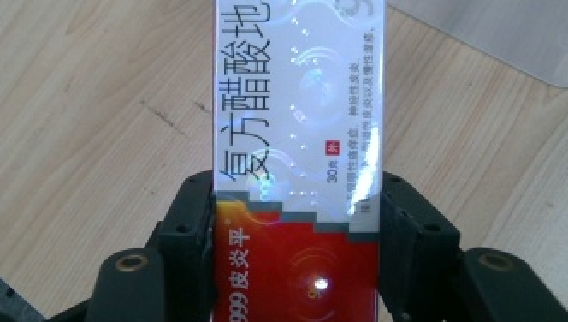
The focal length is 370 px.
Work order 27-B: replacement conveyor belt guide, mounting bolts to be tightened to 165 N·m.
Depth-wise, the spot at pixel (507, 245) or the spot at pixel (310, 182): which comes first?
spot at pixel (310, 182)
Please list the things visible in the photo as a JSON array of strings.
["silver-and-red medicine box", "black gripper fingers", "light wood-grain surface", "flat grey object at the upper right"]
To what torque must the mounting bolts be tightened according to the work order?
The mounting bolts must be tightened to 165 N·m.
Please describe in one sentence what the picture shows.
A silver-and-red medicine box with Chinese writing is positioned between two black gripper fingers above a light wood-grain surface.
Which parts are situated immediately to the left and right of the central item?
The black gripper fingers.
